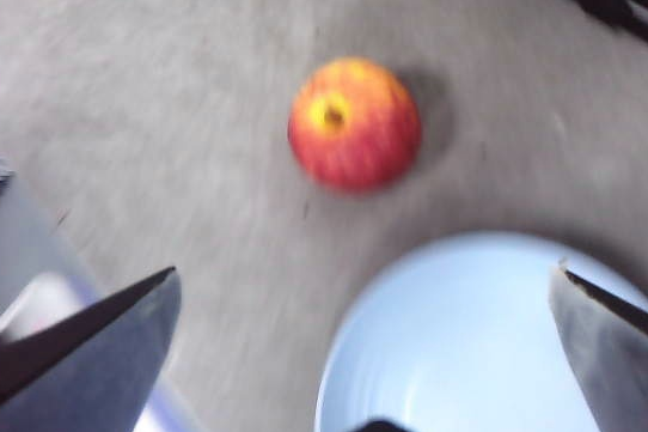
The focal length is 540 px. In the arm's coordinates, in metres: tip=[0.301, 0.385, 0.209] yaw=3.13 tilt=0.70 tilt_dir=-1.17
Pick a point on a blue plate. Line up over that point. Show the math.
Blue plate: at (483, 348)
Going straight down, the gripper lands at: (477, 305)
Error right in the picture ≈ 0.002 m
Error up in the picture ≈ -0.023 m
Picture right, in the arm's axes = (cos(yaw), sin(yaw)) = (cos(3.13), sin(3.13)) = (-1.000, 0.012)
Picture up, in the arm's axes = (-sin(yaw), cos(yaw)) = (-0.012, -1.000)
Move = error right × picture right + error up × picture up = 0.002 × (-1.000, 0.012) + (-0.023) × (-0.012, -1.000) = (-0.002, 0.023) m
Target = tip + move = (0.301, 0.385) + (-0.002, 0.023) = (0.299, 0.408) m
Length of the move = √((-0.002)² + 0.023²) = 0.023 m
Already lined up (within 0.02 m)? 0.023 ≥ 0.02, so no
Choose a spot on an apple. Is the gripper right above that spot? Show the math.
Apple: at (354, 125)
Going straight down, the gripper lands at: (477, 305)
Error right in the picture ≈ -0.051 m
Error up in the picture ≈ 0.091 m
Picture right, in the arm's axes = (cos(yaw), sin(yaw)) = (cos(3.13), sin(3.13)) = (-1.000, 0.012)
Picture up, in the arm's axes = (-sin(yaw), cos(yaw)) = (-0.012, -1.000)
Move = error right × picture right + error up × picture up = -0.051 × (-1.000, 0.012) + 0.091 × (-0.012, -1.000) = (0.050, -0.092) m
Target = tip + move = (0.301, 0.385) + (0.050, -0.092) = (0.351, 0.293) m
Length of the move = √(0.050² + (-0.092)²) = 0.105 m
Lined up (within 0.02 m)? 0.105 ≥ 0.02, so no
